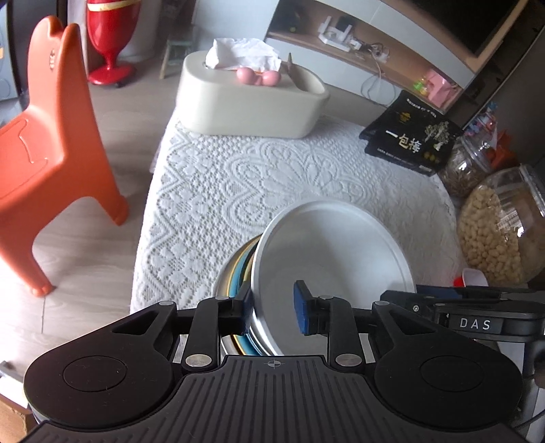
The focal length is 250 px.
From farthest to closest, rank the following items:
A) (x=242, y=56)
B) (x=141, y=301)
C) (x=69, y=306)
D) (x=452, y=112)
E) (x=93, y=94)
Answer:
(x=452, y=112) → (x=93, y=94) → (x=69, y=306) → (x=242, y=56) → (x=141, y=301)

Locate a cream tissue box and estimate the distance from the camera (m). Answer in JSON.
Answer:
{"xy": [252, 102], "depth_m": 0.338}

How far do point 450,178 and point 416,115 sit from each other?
21.7 centimetres

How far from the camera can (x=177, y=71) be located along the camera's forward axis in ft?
3.582

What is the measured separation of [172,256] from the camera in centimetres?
26.9

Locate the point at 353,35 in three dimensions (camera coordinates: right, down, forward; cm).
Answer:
(61.6, -145.0, 148.9)

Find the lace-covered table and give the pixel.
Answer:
(238, 177)

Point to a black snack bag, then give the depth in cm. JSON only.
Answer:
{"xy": [409, 136], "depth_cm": 47.9}

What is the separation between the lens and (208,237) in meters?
0.297

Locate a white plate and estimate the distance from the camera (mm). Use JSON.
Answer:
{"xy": [334, 252], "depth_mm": 204}

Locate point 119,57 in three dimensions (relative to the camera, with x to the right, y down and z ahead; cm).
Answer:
(-85.8, -93.4, 99.6)

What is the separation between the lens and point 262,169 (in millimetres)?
380

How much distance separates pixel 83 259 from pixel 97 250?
5.1 centimetres

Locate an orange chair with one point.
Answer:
(51, 153)

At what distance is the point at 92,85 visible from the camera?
89.9cm

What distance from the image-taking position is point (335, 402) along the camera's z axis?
4.5 cm

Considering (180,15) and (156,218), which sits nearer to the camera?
(156,218)

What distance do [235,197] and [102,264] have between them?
19.89 inches

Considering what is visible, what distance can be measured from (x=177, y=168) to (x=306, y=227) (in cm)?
22.5

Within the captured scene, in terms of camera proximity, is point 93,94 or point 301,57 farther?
point 301,57

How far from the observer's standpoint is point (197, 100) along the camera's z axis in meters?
0.315

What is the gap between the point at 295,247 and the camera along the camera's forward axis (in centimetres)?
19.2
